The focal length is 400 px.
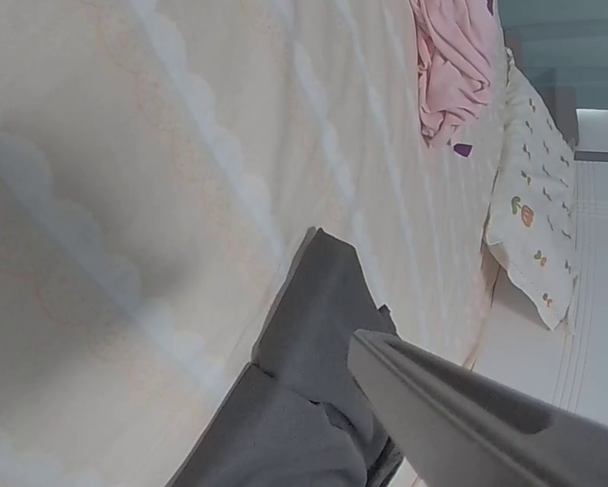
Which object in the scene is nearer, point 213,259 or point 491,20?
point 213,259

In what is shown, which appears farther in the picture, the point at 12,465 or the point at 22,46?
the point at 12,465

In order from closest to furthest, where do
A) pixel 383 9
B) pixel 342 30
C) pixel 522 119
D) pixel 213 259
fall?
1. pixel 213 259
2. pixel 342 30
3. pixel 383 9
4. pixel 522 119

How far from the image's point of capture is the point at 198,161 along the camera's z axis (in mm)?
166

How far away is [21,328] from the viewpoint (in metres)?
0.11

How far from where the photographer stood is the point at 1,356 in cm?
10.5

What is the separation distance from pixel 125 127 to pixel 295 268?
14.8 centimetres

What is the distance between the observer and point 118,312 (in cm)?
14.5

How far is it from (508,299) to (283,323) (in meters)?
1.08

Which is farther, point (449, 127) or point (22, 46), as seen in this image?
point (449, 127)

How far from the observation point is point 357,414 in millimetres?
309

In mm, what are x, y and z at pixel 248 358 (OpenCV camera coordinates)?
(-29, 66, 233)

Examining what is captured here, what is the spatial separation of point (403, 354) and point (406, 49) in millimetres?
355

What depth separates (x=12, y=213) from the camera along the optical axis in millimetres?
100

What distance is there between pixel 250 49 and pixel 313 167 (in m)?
0.09

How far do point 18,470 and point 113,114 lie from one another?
140 mm

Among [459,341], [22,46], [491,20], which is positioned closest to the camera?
[22,46]

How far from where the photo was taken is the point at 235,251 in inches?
7.91

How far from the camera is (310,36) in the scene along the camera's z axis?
0.720ft

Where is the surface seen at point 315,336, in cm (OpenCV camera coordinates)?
(0.8, 5.6, 25.1)

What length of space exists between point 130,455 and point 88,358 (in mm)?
63

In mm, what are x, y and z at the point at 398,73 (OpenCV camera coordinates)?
(93, -148, 355)

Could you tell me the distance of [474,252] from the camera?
2.834 feet
